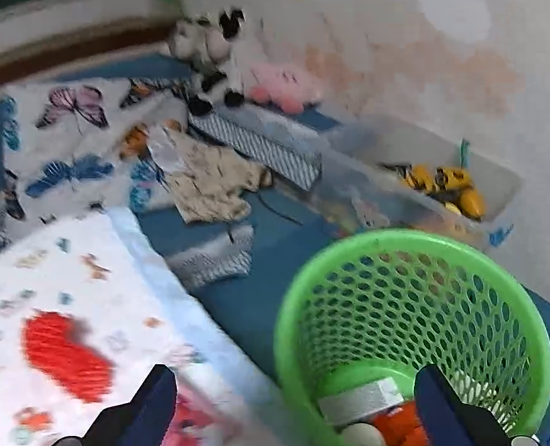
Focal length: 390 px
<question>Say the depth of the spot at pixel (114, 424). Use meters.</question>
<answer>0.078 m</answer>
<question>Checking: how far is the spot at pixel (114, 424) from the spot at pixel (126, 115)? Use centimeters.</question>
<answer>113.4 cm</answer>
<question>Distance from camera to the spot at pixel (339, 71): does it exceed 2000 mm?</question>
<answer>no</answer>
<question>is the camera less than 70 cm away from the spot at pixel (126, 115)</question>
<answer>no</answer>
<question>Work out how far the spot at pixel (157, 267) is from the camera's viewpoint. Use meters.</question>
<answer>0.425 m</answer>
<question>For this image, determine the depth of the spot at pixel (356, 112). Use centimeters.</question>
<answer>109.7 cm</answer>
